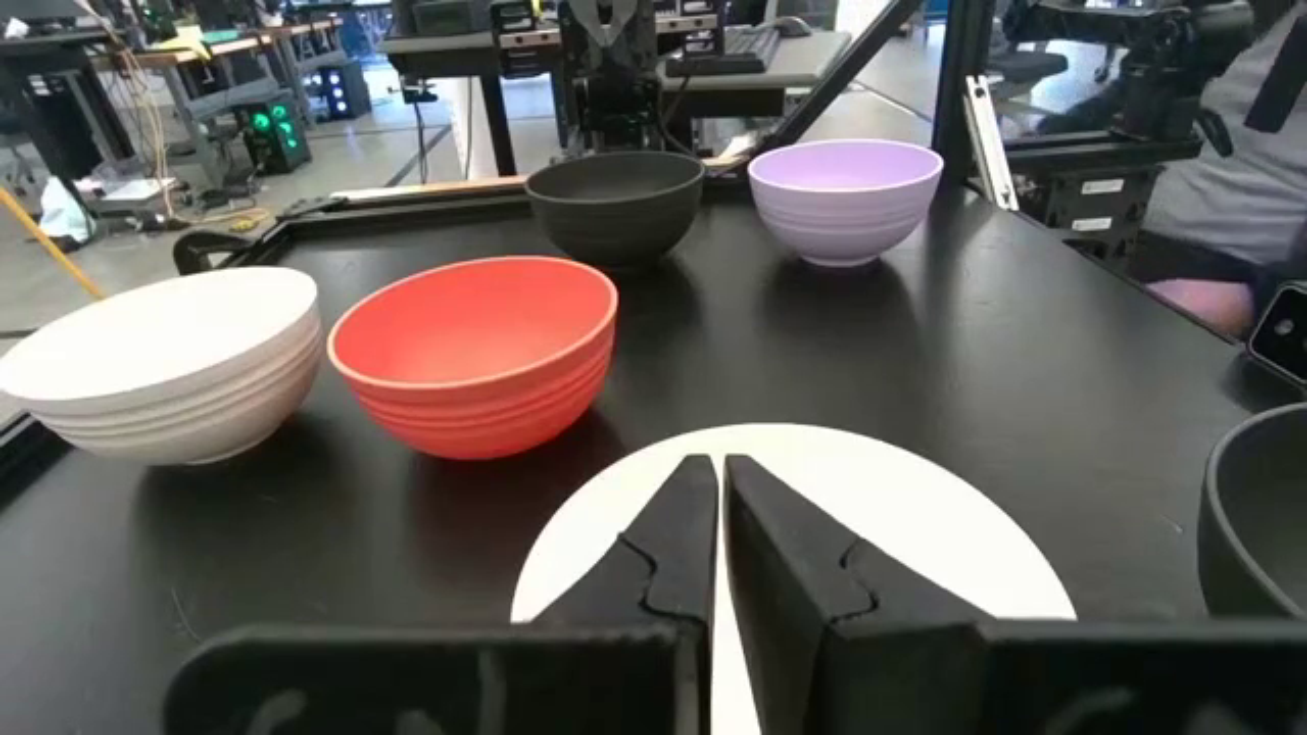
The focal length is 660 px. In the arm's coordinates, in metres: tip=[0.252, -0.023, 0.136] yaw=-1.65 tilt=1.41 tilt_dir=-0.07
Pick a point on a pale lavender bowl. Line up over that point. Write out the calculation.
Pale lavender bowl: at (832, 194)
Where the gripper would land: below the picture
Gap right in the picture ≈ 0.111 m
Gap up in the picture ≈ 0.388 m
Picture right, in the arm's axes = (cos(yaw), sin(yaw)) = (cos(-1.65), sin(-1.65)) = (-0.079, -0.997)
Picture up, in the arm's axes = (-sin(yaw), cos(yaw)) = (0.997, -0.079)
Move = gap right * picture right + gap up * picture up = 0.111 * (-0.079, -0.997) + 0.388 * (0.997, -0.079) = (0.378, -0.141) m
Target = tip + move = (0.252, -0.023) + (0.378, -0.141) = (0.630, -0.164) m
Length of the move = sqrt(0.378^2 + (-0.141)^2) = 0.403 m
Already lined up (within 0.02 m)? 0.403 >= 0.02, so no
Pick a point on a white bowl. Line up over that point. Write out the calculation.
White bowl: at (152, 346)
Where the gripper would land: below the picture
Gap right in the picture ≈ -0.330 m
Gap up in the picture ≈ 0.275 m
Picture right, in the arm's axes = (cos(yaw), sin(yaw)) = (cos(-1.65), sin(-1.65)) = (-0.079, -0.997)
Picture up, in the arm's axes = (-sin(yaw), cos(yaw)) = (0.997, -0.079)
Move = gap right * picture right + gap up * picture up = -0.330 * (-0.079, -0.997) + 0.275 * (0.997, -0.079) = (0.300, 0.307) m
Target = tip + move = (0.252, -0.023) + (0.300, 0.307) = (0.552, 0.284) m
Length of the move = sqrt(0.300^2 + 0.307^2) = 0.429 m
Already lined up (within 0.02 m)? 0.429 >= 0.02, so no
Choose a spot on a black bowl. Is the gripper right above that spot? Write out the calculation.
Black bowl: at (638, 217)
Where the gripper would land: below the picture
Gap right in the picture ≈ -0.031 m
Gap up in the picture ≈ 0.414 m
Picture right, in the arm's axes = (cos(yaw), sin(yaw)) = (cos(-1.65), sin(-1.65)) = (-0.079, -0.997)
Picture up, in the arm's axes = (-sin(yaw), cos(yaw)) = (0.997, -0.079)
Move = gap right * picture right + gap up * picture up = -0.031 * (-0.079, -0.997) + 0.414 * (0.997, -0.079) = (0.415, -0.002) m
Target = tip + move = (0.252, -0.023) + (0.415, -0.002) = (0.667, -0.025) m
Length of the move = sqrt(0.415^2 + (-0.002)^2) = 0.415 m
Lined up (within 0.02 m)? 0.415 >= 0.02, so no
